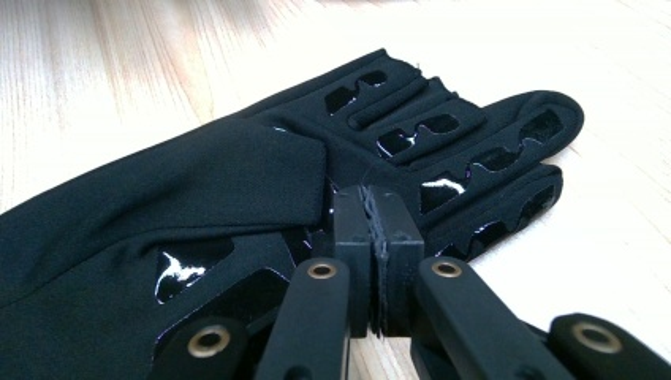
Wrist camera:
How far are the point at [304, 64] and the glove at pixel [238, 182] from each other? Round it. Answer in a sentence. The segment joining the point at [304, 64] and the glove at pixel [238, 182] has a length of 9 cm.
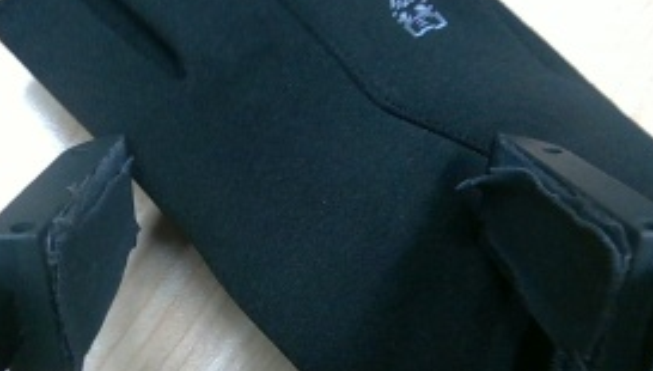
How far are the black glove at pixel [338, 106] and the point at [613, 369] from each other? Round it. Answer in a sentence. The segment joining the black glove at pixel [338, 106] and the point at [613, 369] has a length of 6 cm.
